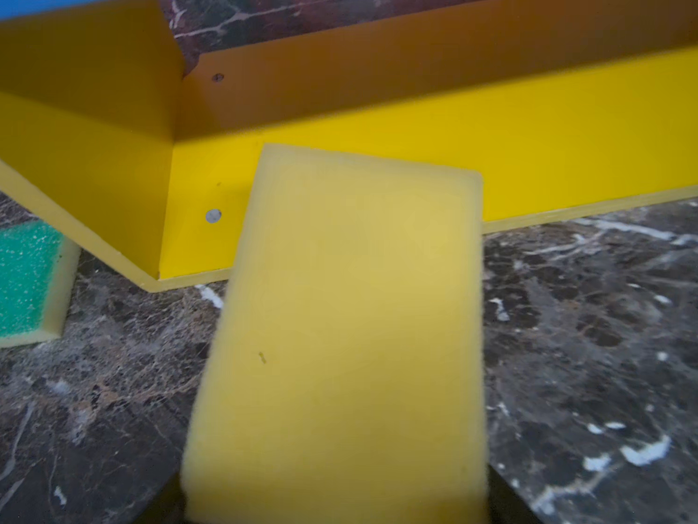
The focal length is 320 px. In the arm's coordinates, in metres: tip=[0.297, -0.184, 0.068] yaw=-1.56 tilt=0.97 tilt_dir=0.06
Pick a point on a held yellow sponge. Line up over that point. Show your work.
Held yellow sponge: pixel (343, 340)
Where the gripper would land: (328, 454)
Gap right in the image ≈ 0.006 m
Gap up in the image ≈ 0.023 m
Image right, in the arm's axes = (cos(yaw), sin(yaw)) = (cos(-1.56), sin(-1.56)) = (0.011, -1.000)
Image up, in the arm's axes = (-sin(yaw), cos(yaw)) = (1.000, 0.011)
Move = gap right × image right + gap up × image up = 0.006 × (0.011, -1.000) + 0.023 × (1.000, 0.011) = (0.023, -0.006) m
Target = tip + move = (0.297, -0.184) + (0.023, -0.006) = (0.320, -0.190) m
Length of the move = √(0.023² + (-0.006)²) = 0.024 m
Lined up before moving (within 0.02 m)? 0.024 ≥ 0.02, so no
